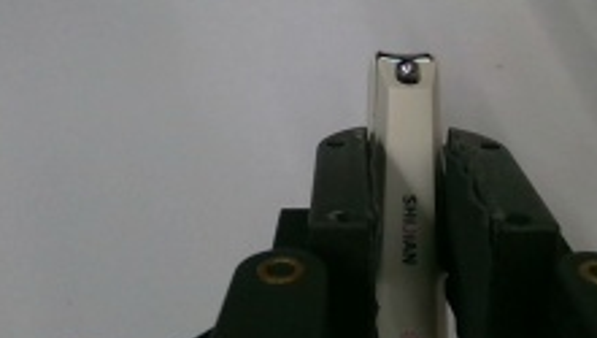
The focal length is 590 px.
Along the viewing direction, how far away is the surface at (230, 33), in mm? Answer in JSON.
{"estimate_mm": 173}
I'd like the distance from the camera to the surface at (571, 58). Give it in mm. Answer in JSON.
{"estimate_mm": 151}
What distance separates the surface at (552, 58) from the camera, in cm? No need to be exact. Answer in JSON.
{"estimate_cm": 15}
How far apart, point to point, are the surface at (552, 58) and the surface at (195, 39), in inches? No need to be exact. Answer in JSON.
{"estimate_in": 4}
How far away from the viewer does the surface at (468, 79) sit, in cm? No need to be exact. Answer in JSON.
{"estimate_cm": 15}
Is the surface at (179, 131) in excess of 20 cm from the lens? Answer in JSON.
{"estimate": false}
